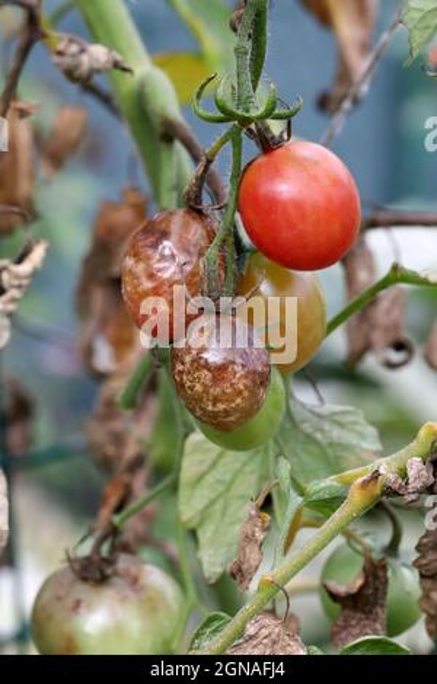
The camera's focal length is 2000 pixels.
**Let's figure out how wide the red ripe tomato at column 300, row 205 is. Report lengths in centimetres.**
It measures about 3.0 centimetres.

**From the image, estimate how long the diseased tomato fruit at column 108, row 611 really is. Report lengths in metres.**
Around 0.044 metres, longest side.

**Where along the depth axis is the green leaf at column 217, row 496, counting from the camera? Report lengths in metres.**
Looks like 0.577 metres.

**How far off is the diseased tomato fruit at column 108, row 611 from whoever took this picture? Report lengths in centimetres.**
Roughly 58.9 centimetres from the viewpoint.

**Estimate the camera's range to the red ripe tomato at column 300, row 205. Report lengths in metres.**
It's 0.467 metres away.

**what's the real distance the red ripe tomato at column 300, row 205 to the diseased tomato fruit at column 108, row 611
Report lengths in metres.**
About 0.173 metres.

